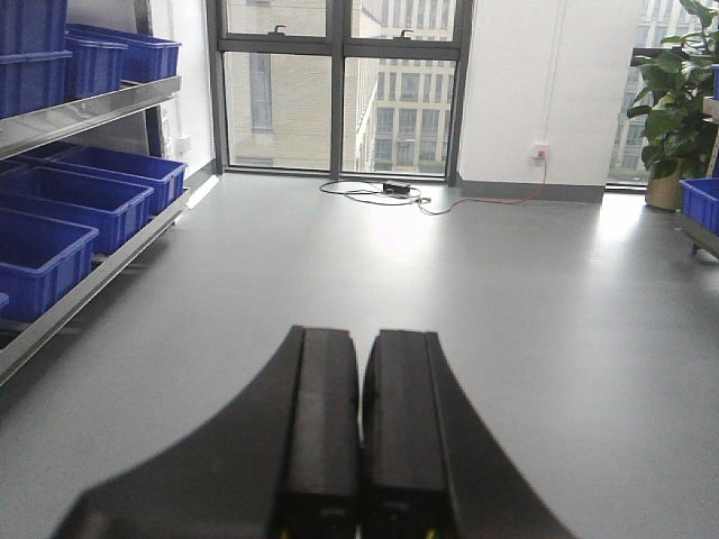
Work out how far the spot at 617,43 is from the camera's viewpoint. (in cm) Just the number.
336.9
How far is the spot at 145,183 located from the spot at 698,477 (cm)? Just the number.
214.6
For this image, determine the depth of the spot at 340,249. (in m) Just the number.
2.707
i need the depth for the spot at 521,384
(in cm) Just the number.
170.9
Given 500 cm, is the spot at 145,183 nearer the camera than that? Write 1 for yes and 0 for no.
1
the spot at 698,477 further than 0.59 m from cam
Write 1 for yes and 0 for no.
1
